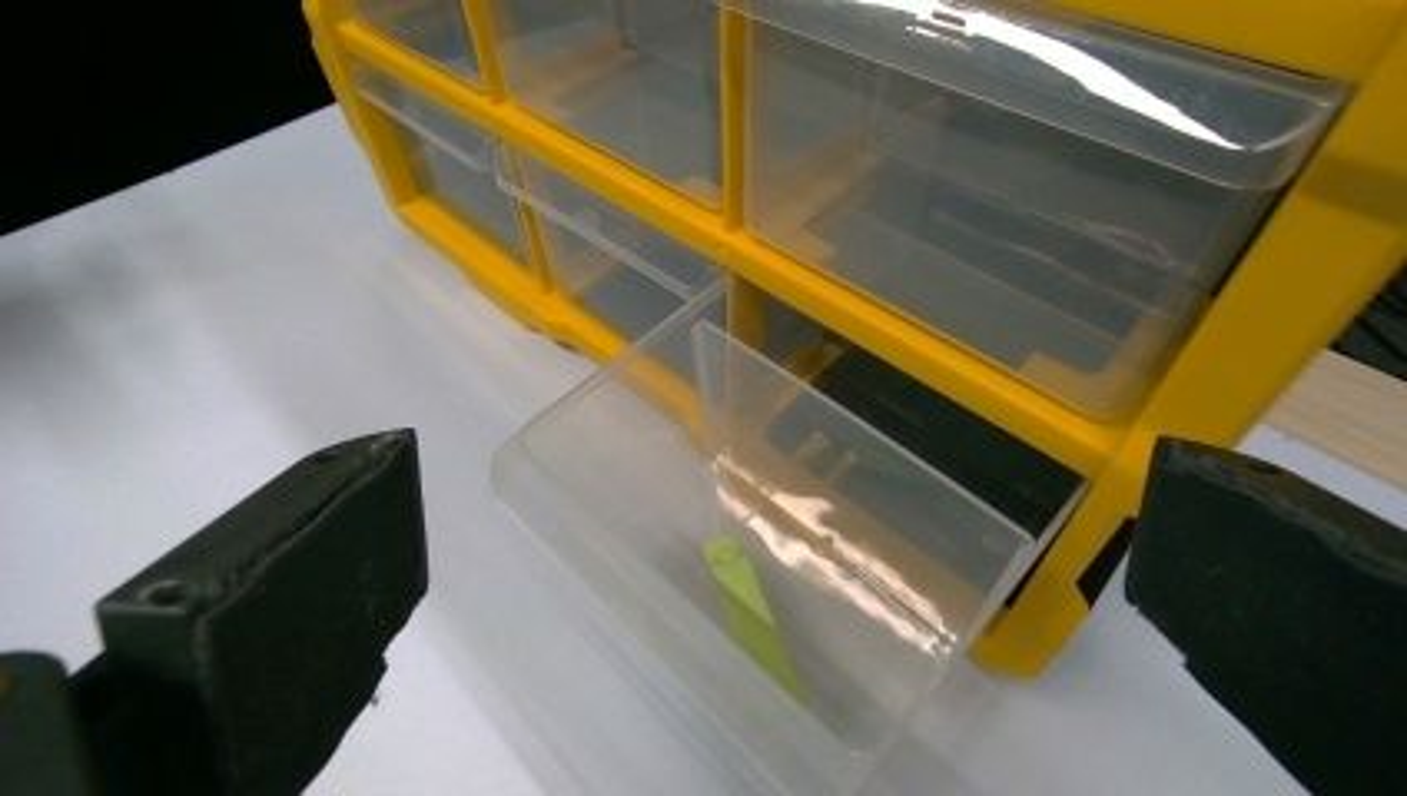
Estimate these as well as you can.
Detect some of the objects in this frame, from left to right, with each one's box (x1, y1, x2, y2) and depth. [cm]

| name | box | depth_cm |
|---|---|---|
| yellow drawer cabinet | [305, 0, 1407, 677] | 14.0 |
| clear plastic drawer | [355, 63, 531, 269] | 34.2 |
| clear plastic drawer | [491, 0, 720, 206] | 21.3 |
| clear plastic drawer | [494, 285, 1035, 796] | 26.4 |
| clear plastic drawer | [498, 156, 723, 342] | 28.7 |
| green object | [704, 537, 803, 703] | 26.7 |
| clear plastic drawer | [720, 0, 1344, 415] | 14.2 |

